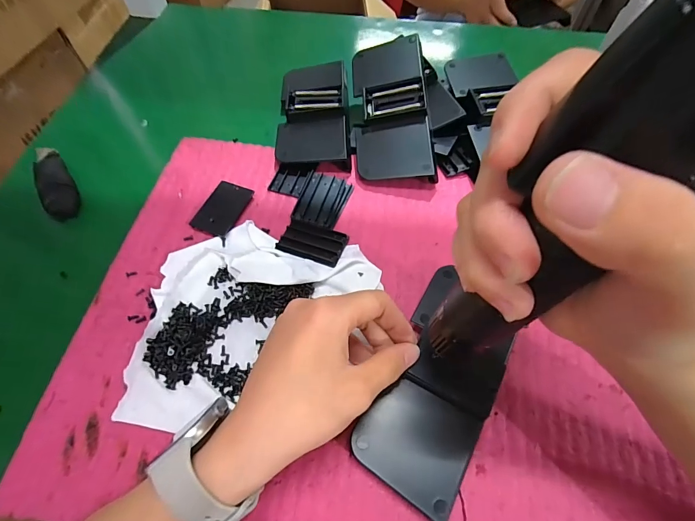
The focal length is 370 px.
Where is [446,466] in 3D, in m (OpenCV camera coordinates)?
(0.060, 0.126, 0.225)

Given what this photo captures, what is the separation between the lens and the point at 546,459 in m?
0.243

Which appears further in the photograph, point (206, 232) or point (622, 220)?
point (206, 232)

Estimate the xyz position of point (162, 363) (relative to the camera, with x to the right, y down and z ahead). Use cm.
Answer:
(-13.5, 7.5, 26.9)

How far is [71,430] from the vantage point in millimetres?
254

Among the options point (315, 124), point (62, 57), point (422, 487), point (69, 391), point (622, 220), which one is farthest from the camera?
point (62, 57)

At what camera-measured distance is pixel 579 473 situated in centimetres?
23.9

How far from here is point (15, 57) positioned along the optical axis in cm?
102.6

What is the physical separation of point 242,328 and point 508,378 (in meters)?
0.202

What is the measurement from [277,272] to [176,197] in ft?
0.450

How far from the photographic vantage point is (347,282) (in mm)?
302

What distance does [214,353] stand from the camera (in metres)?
0.276

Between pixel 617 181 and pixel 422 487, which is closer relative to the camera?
pixel 617 181

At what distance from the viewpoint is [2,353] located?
31.9cm

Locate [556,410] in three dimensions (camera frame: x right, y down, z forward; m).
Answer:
(0.145, 0.105, 0.258)

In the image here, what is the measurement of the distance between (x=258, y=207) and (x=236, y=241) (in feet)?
0.134

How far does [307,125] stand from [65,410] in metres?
0.313

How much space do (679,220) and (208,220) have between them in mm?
320

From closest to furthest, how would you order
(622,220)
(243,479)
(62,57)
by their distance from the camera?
1. (622,220)
2. (243,479)
3. (62,57)

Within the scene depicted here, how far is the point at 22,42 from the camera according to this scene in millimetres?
1017

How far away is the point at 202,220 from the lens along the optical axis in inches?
13.01

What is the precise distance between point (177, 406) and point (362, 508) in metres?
0.141

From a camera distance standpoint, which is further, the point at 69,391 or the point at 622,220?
the point at 69,391
